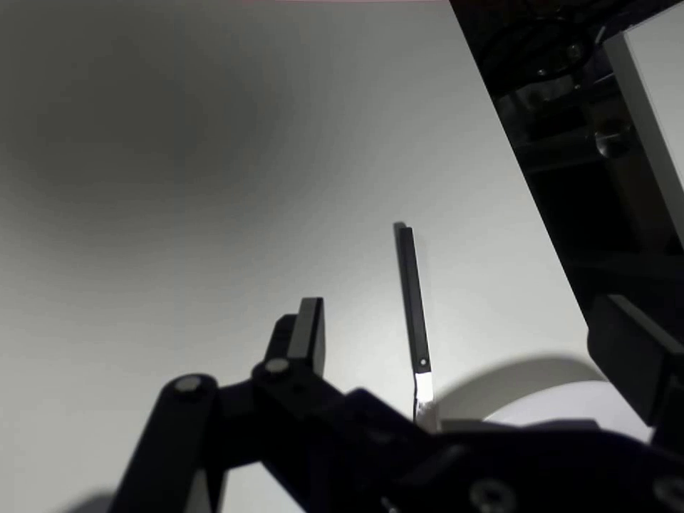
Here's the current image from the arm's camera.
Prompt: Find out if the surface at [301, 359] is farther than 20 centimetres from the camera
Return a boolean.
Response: false

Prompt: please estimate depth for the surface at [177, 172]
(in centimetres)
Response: About 34.4 centimetres.

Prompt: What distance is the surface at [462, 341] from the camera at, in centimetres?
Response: Around 38.2 centimetres.

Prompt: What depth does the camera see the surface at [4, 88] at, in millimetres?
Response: Approximately 325 millimetres.

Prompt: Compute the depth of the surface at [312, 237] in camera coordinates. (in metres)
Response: The surface at [312, 237] sits about 0.360 metres away.

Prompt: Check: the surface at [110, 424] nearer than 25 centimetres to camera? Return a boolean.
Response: false

